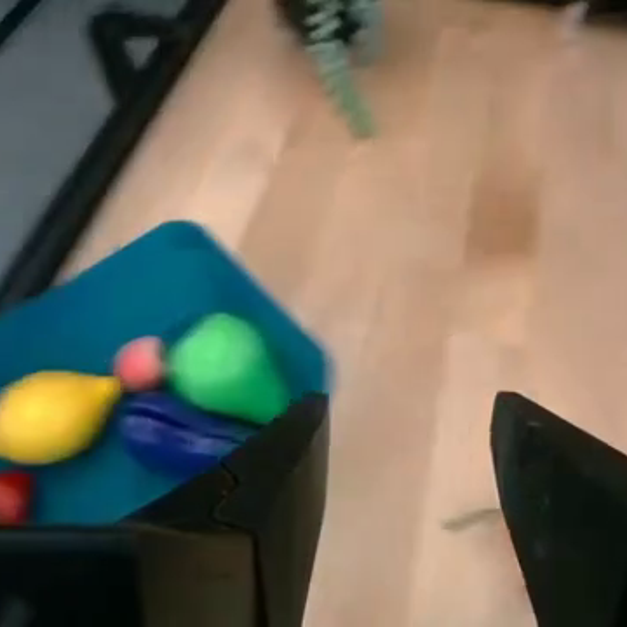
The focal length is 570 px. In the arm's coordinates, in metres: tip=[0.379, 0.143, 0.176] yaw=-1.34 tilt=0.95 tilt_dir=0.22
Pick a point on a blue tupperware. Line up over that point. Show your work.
Blue tupperware: at (61, 338)
Going straight down, the gripper lands at: (381, 580)
Offset right in the picture ≈ -0.159 m
Offset up in the picture ≈ 0.103 m
Picture right, in the arm's axes = (cos(yaw), sin(yaw)) = (cos(-1.34), sin(-1.34)) = (0.229, -0.973)
Picture up, in the arm's axes = (-sin(yaw), cos(yaw)) = (0.973, 0.229)
Move = offset right × picture right + offset up × picture up = -0.159 × (0.229, -0.973) + 0.103 × (0.973, 0.229) = (0.064, 0.178) m
New position = tip + move = (0.379, 0.143) + (0.064, 0.178) = (0.443, 0.321) m
Distance to move = √(0.064² + 0.178²) = 0.189 m
Lined up before the move (within 0.02 m)? 0.189 ≥ 0.02, so no
